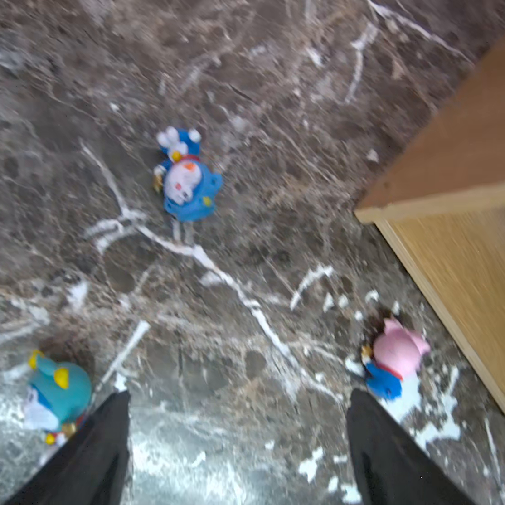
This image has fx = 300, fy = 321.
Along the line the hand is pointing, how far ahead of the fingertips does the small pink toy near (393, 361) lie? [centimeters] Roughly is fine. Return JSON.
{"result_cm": 9}
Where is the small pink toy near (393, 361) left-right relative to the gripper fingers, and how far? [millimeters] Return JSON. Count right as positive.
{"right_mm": 106}
